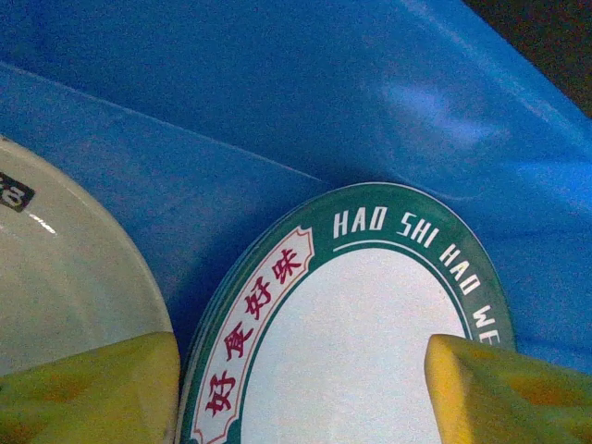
Depth to the surface at 376,24, please. Round it. Answer: 8 cm.
Depth to the surface at 332,80, please. Round it. Answer: 10 cm.
Depth to the surface at 60,103, please. Round it. Answer: 12 cm.
